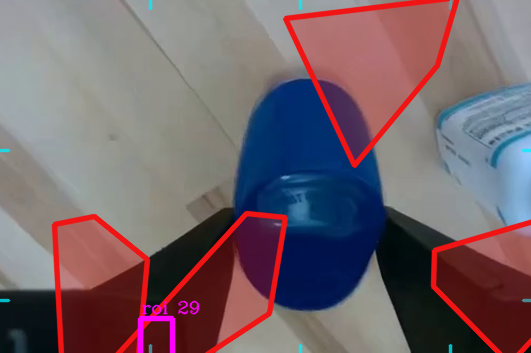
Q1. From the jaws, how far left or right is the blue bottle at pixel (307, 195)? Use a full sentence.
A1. The side-to-side move that centers the gripper on the blue bottle at pixel (307, 195) is 3 mm left.

